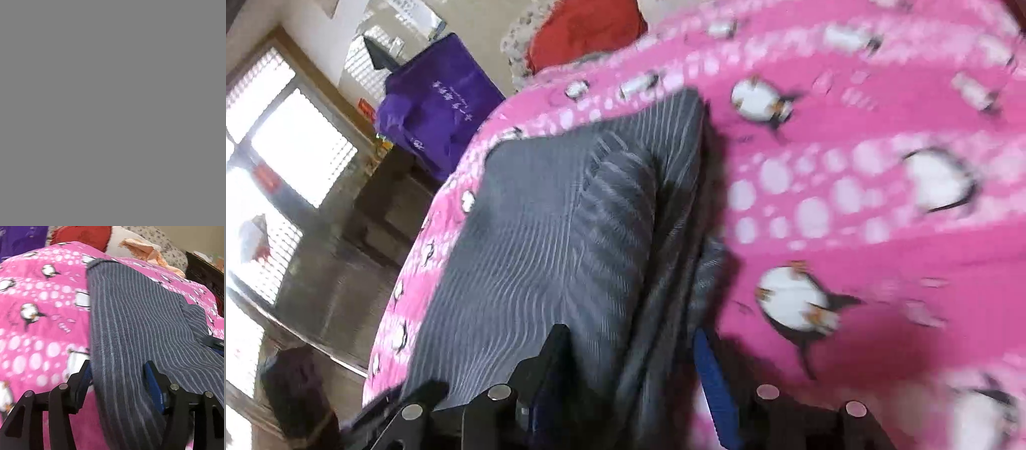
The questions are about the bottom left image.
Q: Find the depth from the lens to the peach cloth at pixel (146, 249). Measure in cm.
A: 58.7 cm.
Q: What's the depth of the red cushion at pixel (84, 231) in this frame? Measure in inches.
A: 21.8 in.
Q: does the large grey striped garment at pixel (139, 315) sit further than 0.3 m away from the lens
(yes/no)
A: No.
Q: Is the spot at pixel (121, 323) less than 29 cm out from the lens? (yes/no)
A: Yes.
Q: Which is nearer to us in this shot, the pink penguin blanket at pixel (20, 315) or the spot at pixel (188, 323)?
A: The pink penguin blanket at pixel (20, 315).
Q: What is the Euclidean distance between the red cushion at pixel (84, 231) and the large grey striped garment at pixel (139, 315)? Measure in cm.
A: 78.8 cm.
